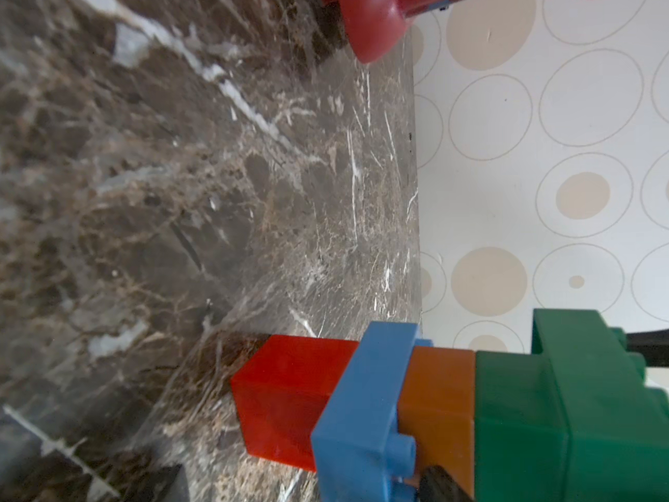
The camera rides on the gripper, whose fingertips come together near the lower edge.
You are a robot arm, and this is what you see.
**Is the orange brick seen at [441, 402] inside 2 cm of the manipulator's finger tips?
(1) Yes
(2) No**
(2) No

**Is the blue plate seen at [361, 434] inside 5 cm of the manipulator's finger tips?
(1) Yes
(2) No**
(1) Yes

